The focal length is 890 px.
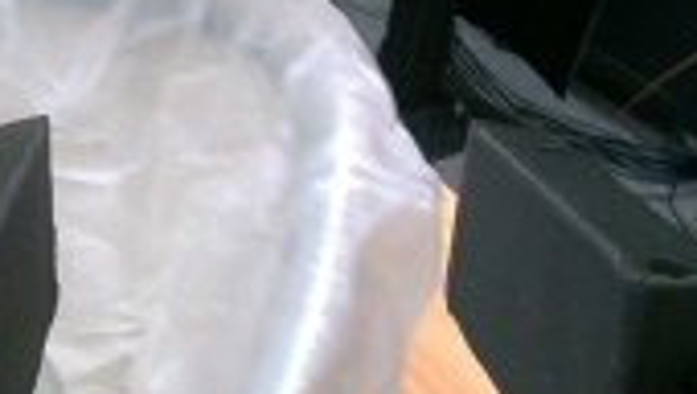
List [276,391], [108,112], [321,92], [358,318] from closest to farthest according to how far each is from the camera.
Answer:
[276,391] → [358,318] → [321,92] → [108,112]

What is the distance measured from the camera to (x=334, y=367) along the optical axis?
164 millimetres

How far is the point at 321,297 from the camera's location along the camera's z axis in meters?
0.17

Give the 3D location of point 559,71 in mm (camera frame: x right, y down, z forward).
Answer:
(329, -203, 1519)

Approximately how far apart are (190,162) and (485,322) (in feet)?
0.63

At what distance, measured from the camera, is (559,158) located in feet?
0.33

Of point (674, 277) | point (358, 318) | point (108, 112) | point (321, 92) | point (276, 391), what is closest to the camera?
point (674, 277)

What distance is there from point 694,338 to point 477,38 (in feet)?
5.33

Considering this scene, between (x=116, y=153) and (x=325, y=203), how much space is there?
0.400 ft

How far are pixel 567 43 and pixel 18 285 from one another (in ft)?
4.82

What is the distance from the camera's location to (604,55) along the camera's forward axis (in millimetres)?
1565

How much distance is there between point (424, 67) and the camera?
1.61 m

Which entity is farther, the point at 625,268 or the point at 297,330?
the point at 297,330

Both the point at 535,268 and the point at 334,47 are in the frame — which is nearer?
the point at 535,268

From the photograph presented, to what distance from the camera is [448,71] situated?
5.511 ft

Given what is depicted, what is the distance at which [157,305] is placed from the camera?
0.32m

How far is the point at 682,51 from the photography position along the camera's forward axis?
4.920 ft

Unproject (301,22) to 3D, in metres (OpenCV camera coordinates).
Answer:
(-0.013, -0.046, 0.235)

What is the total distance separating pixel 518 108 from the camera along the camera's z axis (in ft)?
5.51

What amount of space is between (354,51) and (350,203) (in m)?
0.06

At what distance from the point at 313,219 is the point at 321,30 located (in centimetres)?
6.7

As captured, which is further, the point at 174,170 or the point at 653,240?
the point at 174,170

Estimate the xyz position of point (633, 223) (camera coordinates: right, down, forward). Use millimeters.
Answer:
(25, 2, 87)
